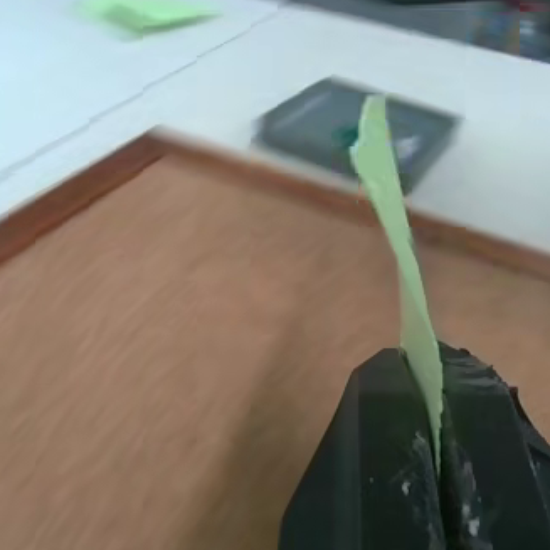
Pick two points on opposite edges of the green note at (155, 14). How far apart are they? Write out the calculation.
Actual size ≈ 9.3 cm
Endpoints: (79, 9), (203, 18)
Size in the image = sqrt((203 - 79)^2 + (18 - 9)^2) = 124 px
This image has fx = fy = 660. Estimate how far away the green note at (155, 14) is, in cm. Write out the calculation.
Depth = focal length * actual size / size in the image = 660 * 9.3 / 124 = 49.5 cm
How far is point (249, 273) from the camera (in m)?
0.239
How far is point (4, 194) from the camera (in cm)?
28.2
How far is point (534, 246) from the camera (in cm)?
30.4
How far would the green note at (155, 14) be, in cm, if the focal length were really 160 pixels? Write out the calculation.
Depth = focal length * actual size / size in the image = 160 * 9.3 / 124 = 12.0 cm
